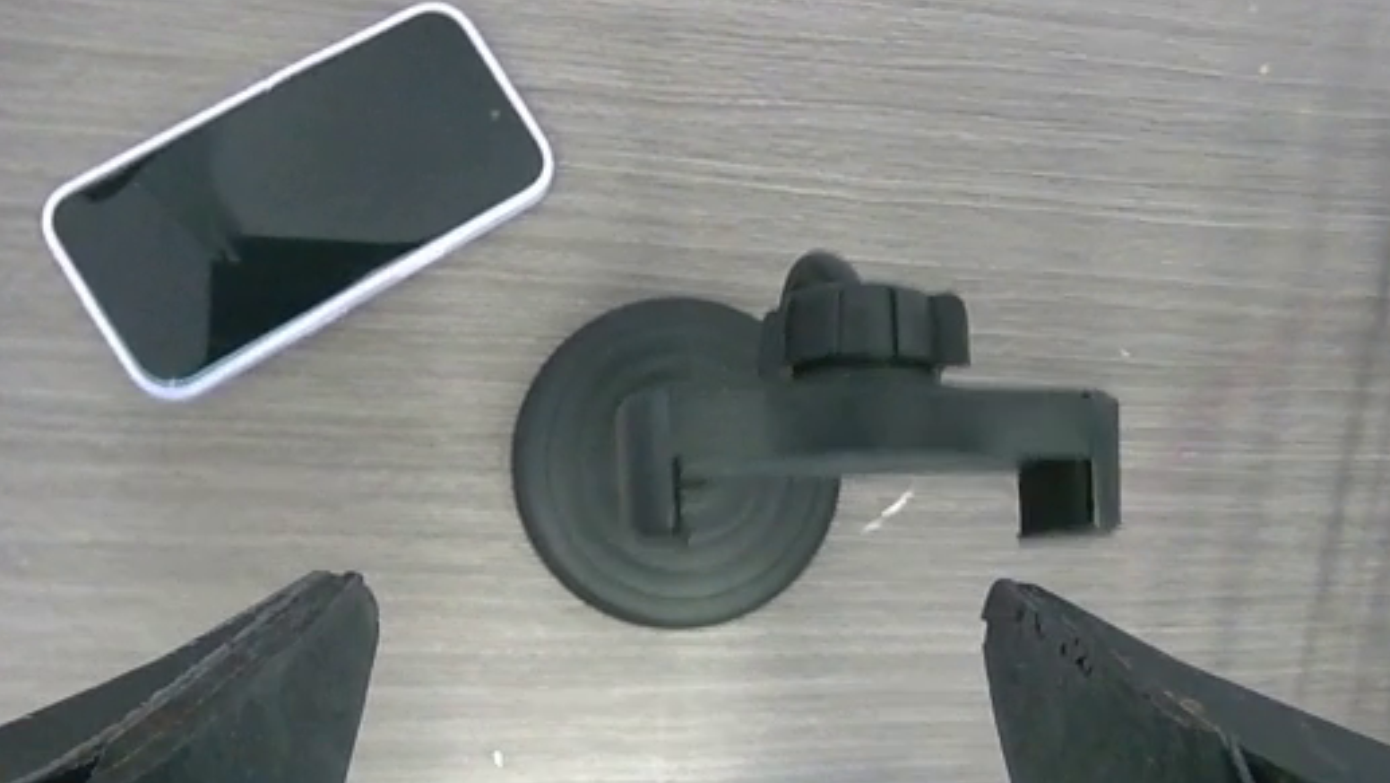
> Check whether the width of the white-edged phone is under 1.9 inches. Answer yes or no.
No
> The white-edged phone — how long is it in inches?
~6.0 inches
